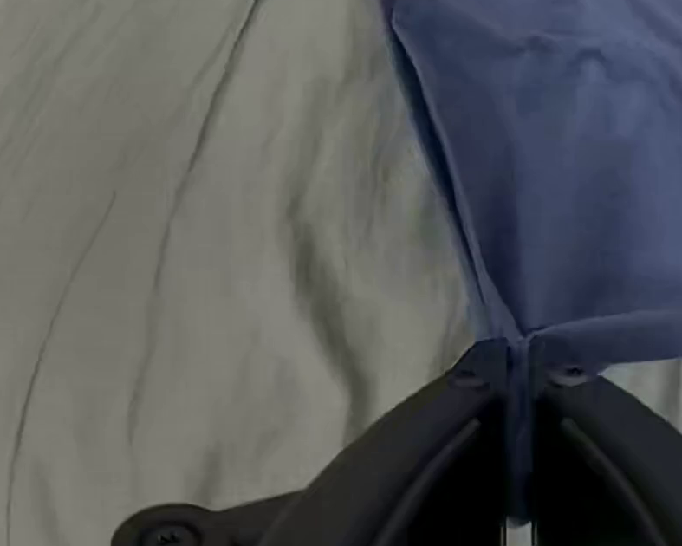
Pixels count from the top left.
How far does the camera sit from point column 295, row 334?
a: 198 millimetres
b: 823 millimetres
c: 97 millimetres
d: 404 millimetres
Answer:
a
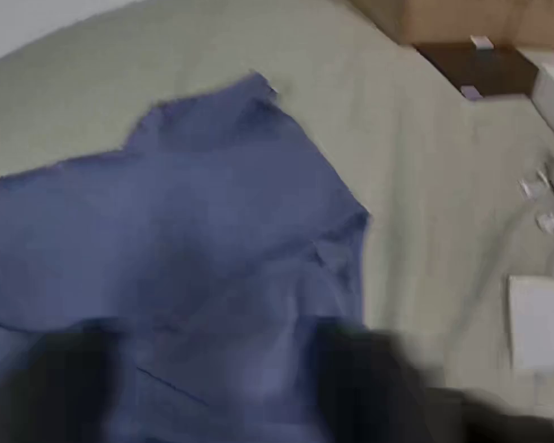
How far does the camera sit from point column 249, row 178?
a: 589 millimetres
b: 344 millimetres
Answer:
b
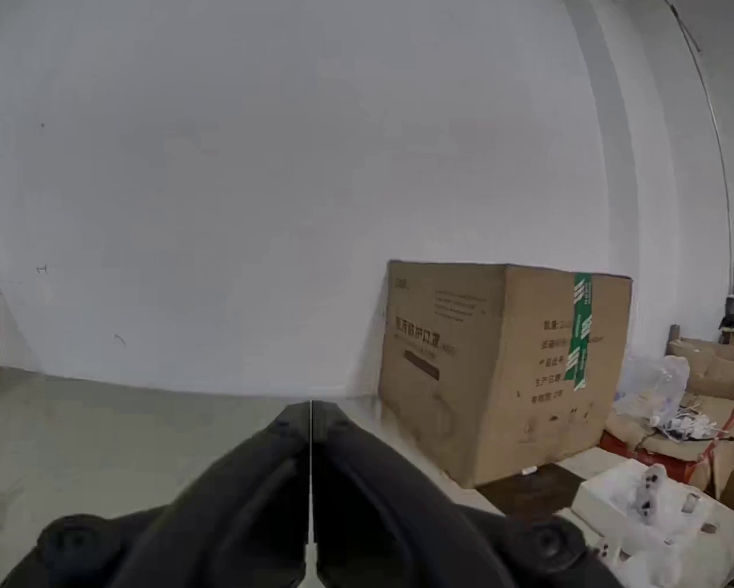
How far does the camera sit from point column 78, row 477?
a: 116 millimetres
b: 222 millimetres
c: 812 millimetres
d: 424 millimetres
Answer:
d
